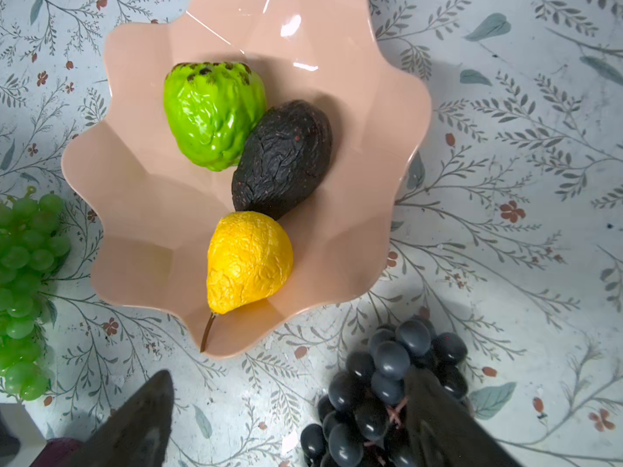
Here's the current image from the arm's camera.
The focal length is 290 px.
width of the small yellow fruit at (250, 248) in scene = 5.3 centimetres
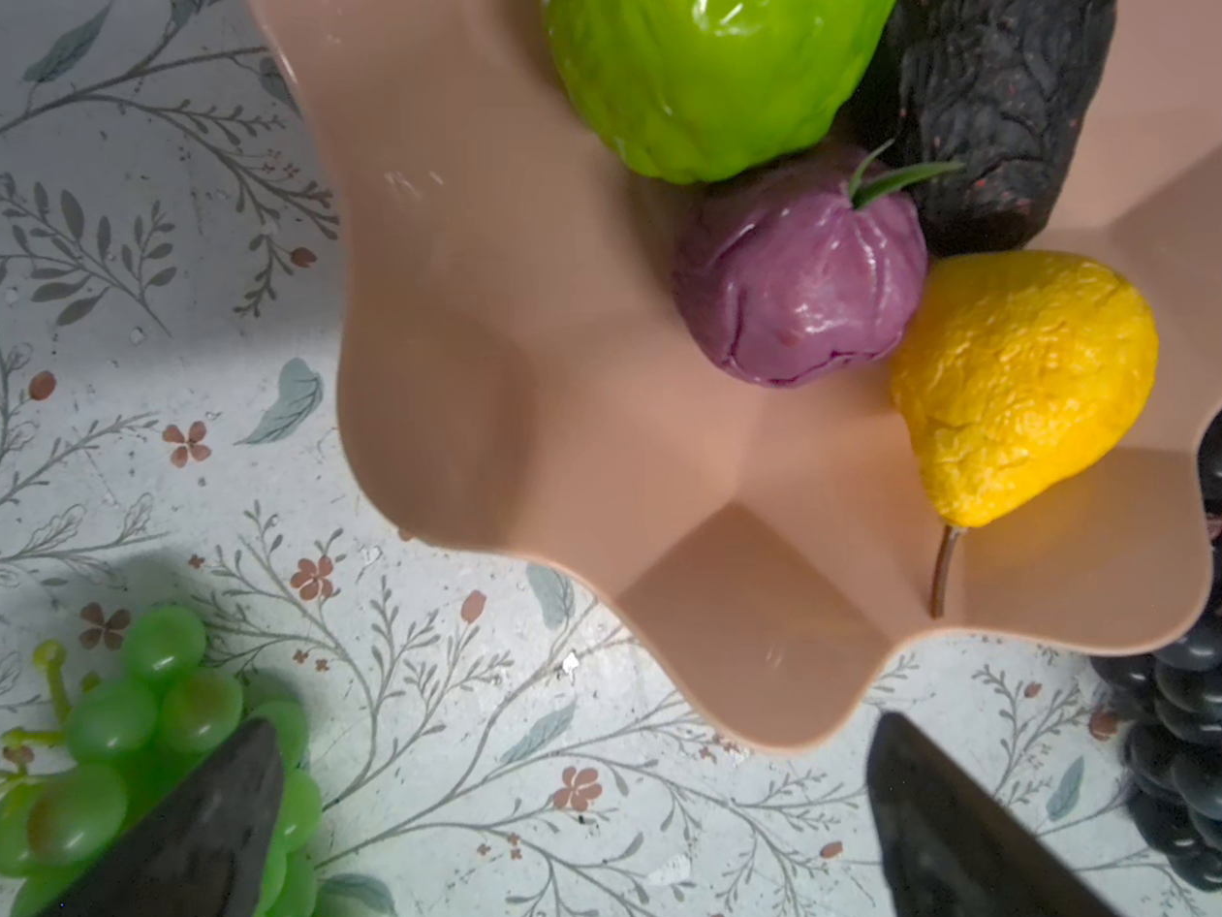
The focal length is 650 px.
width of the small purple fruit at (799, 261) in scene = 5.3 centimetres
